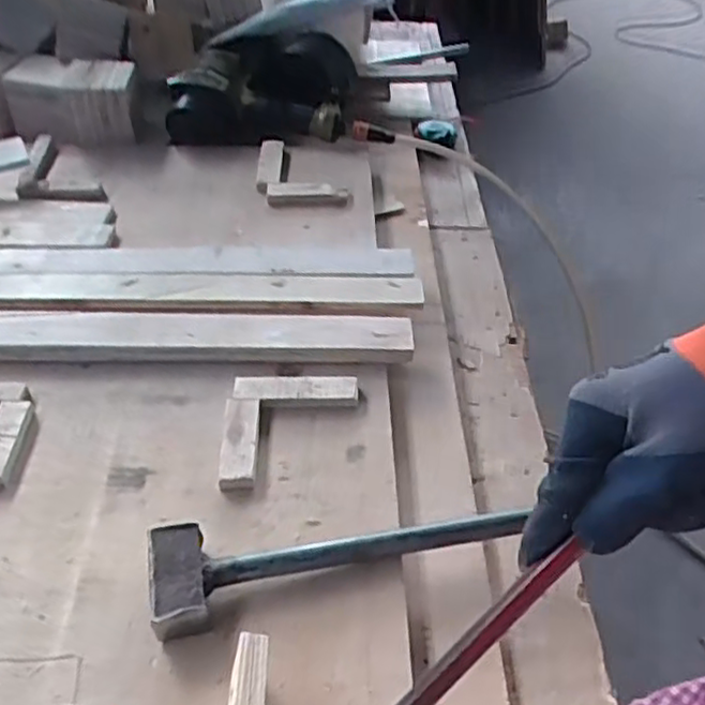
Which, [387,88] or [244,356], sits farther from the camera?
[387,88]

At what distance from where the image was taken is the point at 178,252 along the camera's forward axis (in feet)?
2.76

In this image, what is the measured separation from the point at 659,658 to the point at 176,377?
1034mm

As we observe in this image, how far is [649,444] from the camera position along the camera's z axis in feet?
0.99

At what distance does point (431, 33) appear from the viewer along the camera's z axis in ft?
4.79

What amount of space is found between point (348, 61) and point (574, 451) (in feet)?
3.13

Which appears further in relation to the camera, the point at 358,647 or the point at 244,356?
the point at 244,356

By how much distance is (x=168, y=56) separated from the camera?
46.51 inches

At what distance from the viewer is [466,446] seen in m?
0.74

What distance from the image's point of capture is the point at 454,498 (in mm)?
684

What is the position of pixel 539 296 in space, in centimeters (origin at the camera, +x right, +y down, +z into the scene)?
(46.0, -13.9, 184.4)

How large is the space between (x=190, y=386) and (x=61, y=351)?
136mm

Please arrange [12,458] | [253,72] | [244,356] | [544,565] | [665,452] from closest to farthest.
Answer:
1. [665,452]
2. [544,565]
3. [12,458]
4. [244,356]
5. [253,72]

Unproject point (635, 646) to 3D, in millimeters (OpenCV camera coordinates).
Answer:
(494, 512, 1304)

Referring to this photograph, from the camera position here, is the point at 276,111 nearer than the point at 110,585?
No

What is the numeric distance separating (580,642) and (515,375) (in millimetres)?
318

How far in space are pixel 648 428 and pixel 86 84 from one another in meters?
0.97

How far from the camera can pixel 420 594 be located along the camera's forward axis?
599 mm

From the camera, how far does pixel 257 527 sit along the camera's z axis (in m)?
0.63

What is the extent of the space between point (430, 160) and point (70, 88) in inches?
20.27

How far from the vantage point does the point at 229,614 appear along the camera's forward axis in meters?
0.56

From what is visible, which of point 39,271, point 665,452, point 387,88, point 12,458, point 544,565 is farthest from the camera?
point 387,88

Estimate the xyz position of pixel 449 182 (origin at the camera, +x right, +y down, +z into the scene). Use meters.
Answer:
(0.143, -0.251, 1.107)
